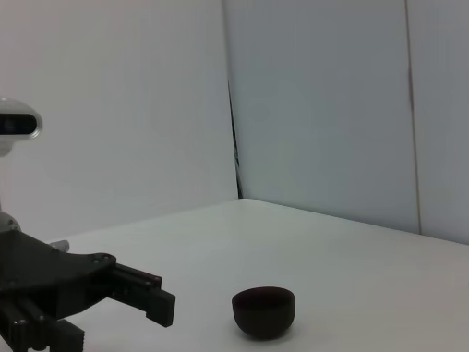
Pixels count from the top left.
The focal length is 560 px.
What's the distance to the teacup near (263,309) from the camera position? 43.0 centimeters
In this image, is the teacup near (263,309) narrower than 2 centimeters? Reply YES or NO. NO
